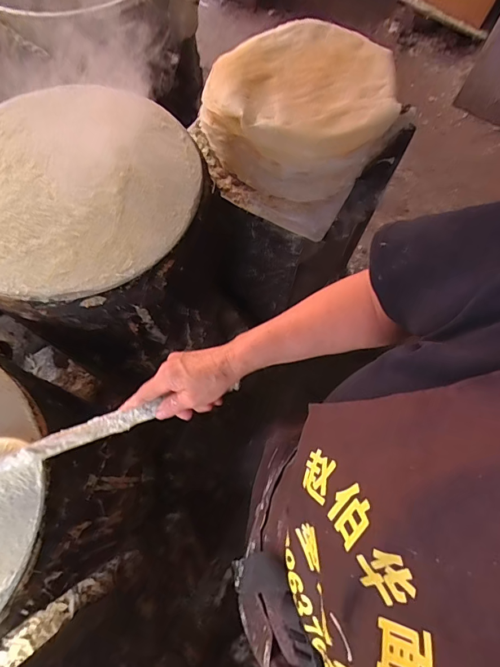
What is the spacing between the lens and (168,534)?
1008 mm

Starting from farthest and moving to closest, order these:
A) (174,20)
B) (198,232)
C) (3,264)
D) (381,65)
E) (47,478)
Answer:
(174,20)
(198,232)
(381,65)
(3,264)
(47,478)

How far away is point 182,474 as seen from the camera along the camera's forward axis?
1.250 meters

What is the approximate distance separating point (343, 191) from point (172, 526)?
3.005 feet

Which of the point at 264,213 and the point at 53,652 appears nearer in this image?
the point at 53,652

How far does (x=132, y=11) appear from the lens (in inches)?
20.73

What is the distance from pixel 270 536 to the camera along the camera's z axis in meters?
0.376

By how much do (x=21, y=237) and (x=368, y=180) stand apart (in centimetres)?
83.6

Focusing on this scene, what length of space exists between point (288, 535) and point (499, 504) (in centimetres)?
17.1

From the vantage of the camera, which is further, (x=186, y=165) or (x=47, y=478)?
(x=186, y=165)

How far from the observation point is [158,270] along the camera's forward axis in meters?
0.532

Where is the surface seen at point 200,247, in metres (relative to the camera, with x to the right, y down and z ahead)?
(-0.127, -0.222, 1.018)

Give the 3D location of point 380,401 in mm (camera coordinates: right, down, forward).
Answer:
(88, 46, 266)

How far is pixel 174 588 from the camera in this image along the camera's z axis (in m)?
0.923

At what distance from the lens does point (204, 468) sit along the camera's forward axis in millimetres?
1267

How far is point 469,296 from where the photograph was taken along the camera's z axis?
0.832ft

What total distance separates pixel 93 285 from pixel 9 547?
0.304 m

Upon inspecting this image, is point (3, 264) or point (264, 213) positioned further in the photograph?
point (264, 213)

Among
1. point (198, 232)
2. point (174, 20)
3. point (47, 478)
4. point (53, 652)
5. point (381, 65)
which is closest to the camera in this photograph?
point (47, 478)

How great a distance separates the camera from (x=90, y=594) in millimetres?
894

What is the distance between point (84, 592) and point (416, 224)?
1.023m

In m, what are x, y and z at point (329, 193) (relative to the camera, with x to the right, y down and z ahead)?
(0.163, -0.287, 0.810)

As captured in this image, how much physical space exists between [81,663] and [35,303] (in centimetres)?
51.6
